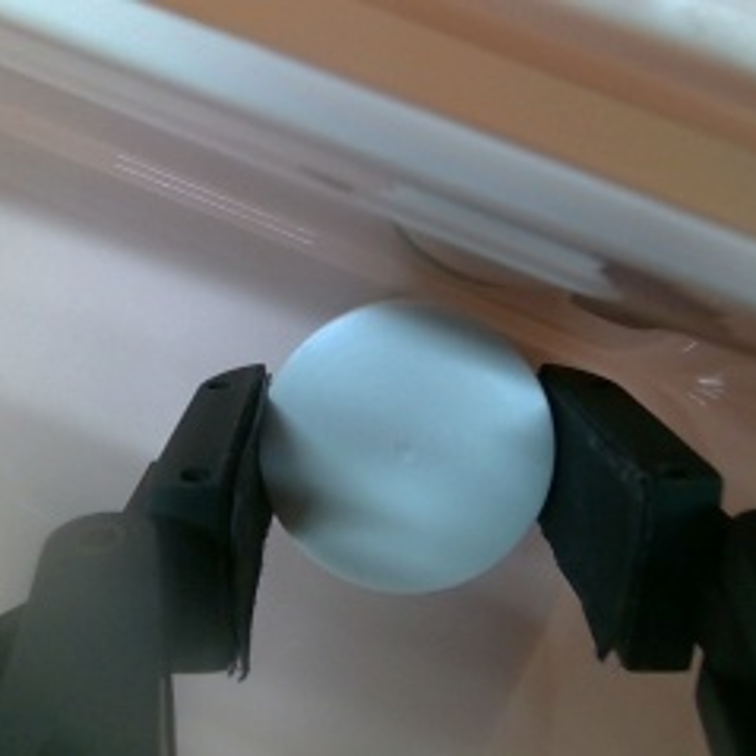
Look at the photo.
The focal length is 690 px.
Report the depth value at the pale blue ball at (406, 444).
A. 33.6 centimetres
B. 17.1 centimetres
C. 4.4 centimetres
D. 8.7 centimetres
D. 8.7 centimetres

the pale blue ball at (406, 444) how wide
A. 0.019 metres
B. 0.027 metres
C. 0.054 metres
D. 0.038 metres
D. 0.038 metres

